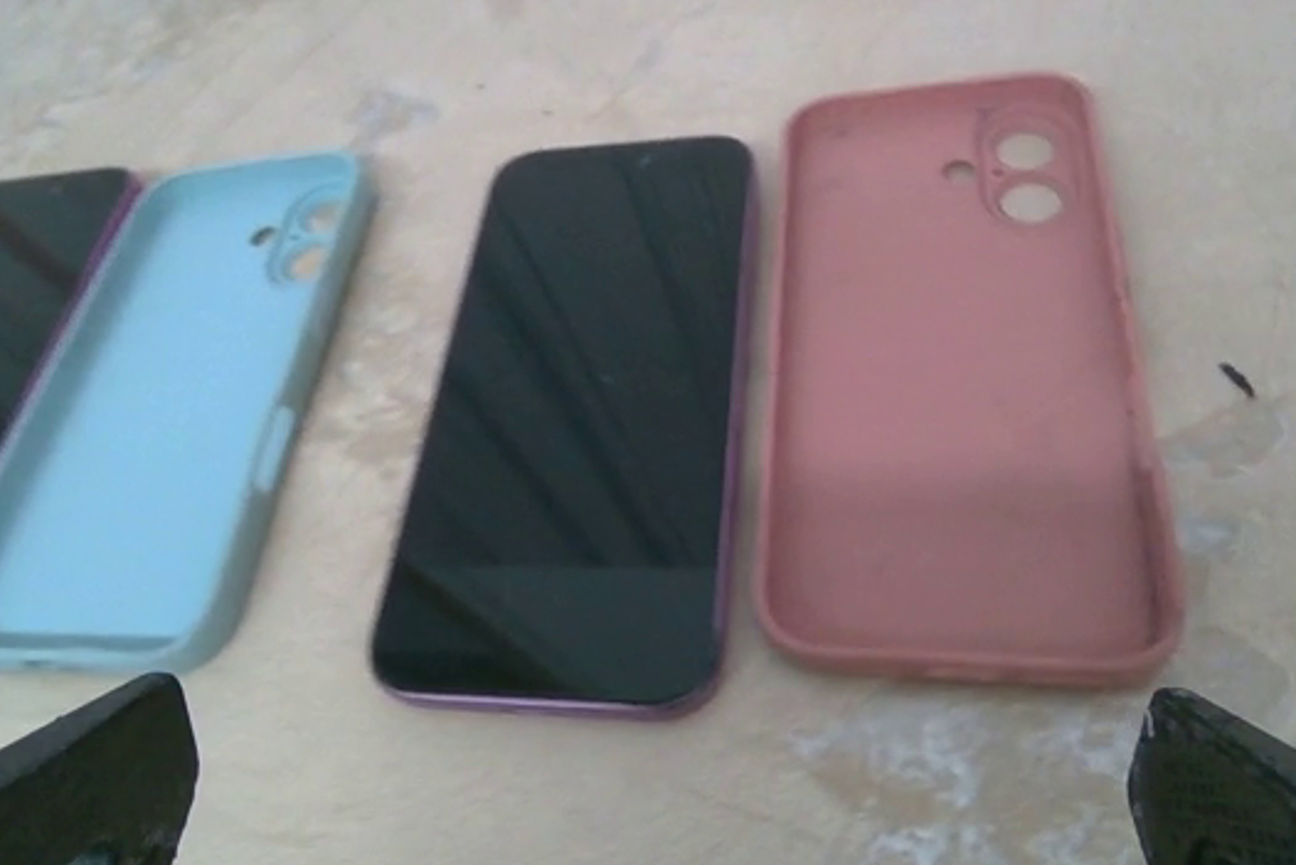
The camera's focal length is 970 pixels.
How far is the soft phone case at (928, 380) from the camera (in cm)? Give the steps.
Physical size: about 7.6 cm
Edges: (772, 380), (1142, 380)
Size in the image = 1142 - 772 = 370 px
Depth = focal length * physical size / size in the image = 970 * 7.6 / 370 = 19.9 cm
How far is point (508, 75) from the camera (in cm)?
30.0
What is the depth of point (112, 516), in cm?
23.0
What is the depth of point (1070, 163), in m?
0.235
